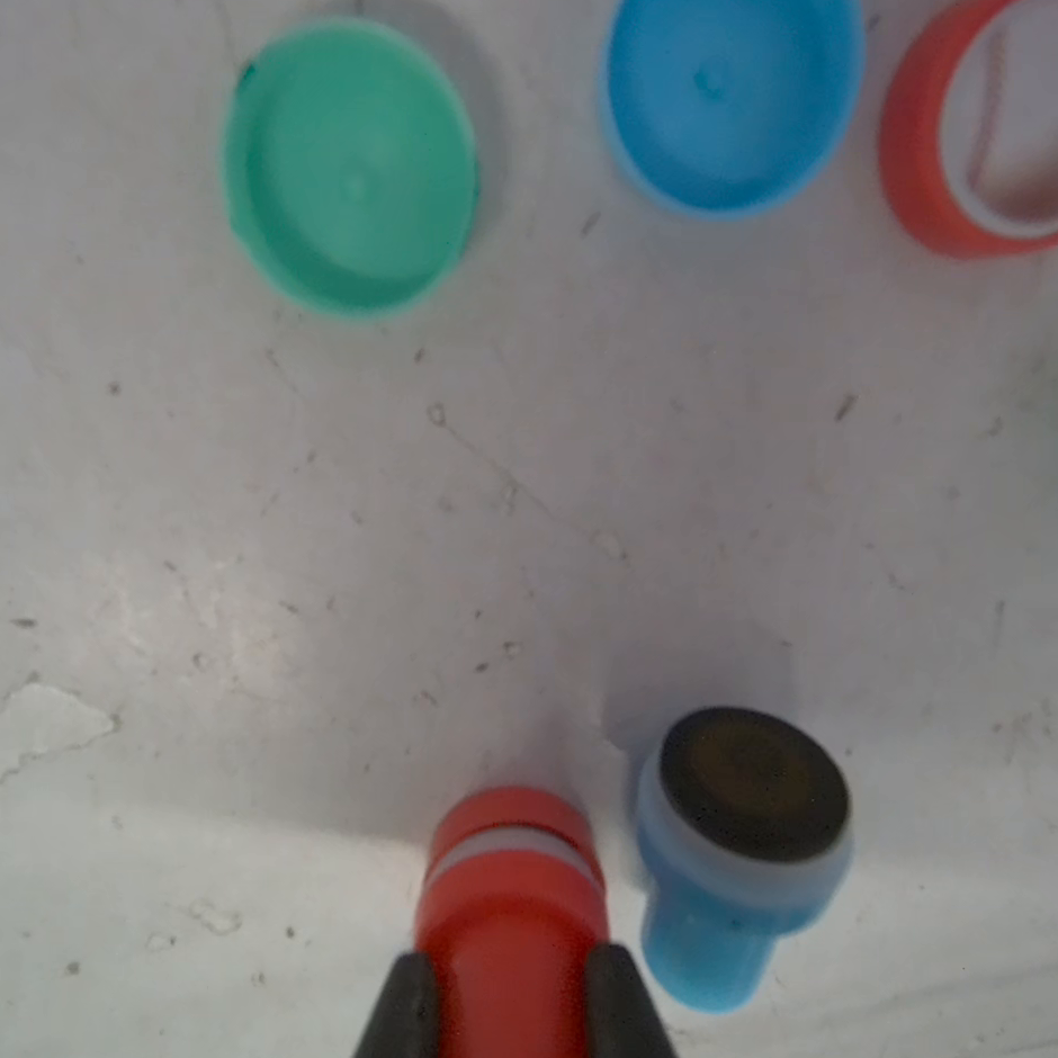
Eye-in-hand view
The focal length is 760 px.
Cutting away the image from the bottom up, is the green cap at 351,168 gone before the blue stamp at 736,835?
no

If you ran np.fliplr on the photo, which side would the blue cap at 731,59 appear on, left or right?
left

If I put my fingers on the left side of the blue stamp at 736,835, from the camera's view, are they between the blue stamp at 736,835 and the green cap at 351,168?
yes

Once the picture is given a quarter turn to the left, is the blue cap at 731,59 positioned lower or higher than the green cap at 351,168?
higher

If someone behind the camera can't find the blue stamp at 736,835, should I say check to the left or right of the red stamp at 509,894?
right

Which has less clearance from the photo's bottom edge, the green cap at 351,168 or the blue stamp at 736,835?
the blue stamp

